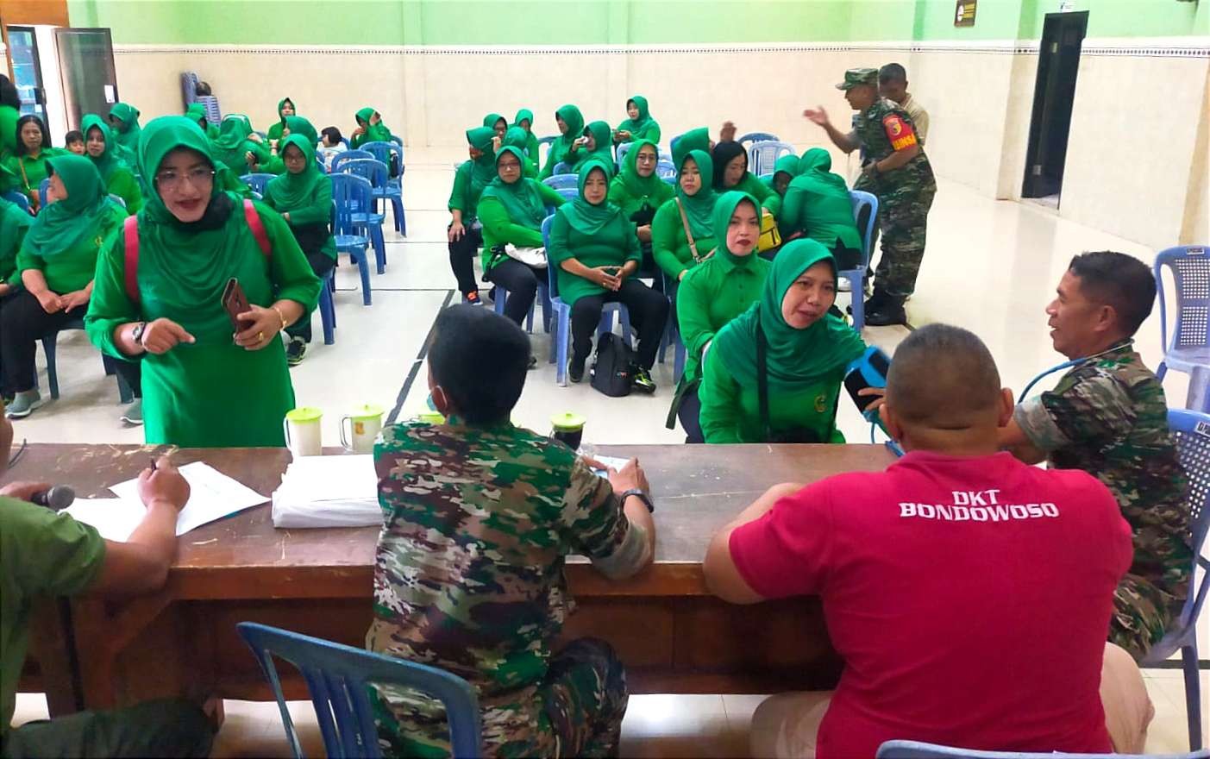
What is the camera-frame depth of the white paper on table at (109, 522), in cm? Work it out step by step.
Edge pixels: (70, 505), (137, 527)
Actual size across the view ≈ 12.6 cm
Size in the image = √((137 − 70)² + (527 − 505)²) = 71 px
Focal length ≈ 910 px
Depth = focal length × actual size / size in the image = 910 × 12.6 / 71 = 161.5 cm
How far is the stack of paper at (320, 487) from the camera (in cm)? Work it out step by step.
Edge pixels: (271, 494), (377, 491)
Actual size across the view ≈ 19.3 cm
Size in the image = √((377 − 271)² + (494 − 491)²) = 106 px
Depth = focal length × actual size / size in the image = 910 × 19.3 / 106 = 165.7 cm
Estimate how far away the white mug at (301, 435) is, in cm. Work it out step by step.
Edge pixels: (303, 406), (303, 456)
Actual size across the view ≈ 10.5 cm
Size in the image = 456 − 406 = 50 px
Depth = focal length × actual size / size in the image = 910 × 10.5 / 50 = 191.1 cm
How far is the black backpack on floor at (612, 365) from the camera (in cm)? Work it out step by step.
Edge pixels: (611, 332), (611, 397)
Actual size across the view ≈ 32.5 cm
Size in the image = 397 − 332 = 65 px
Depth = focal length × actual size / size in the image = 910 × 32.5 / 65 = 455.0 cm
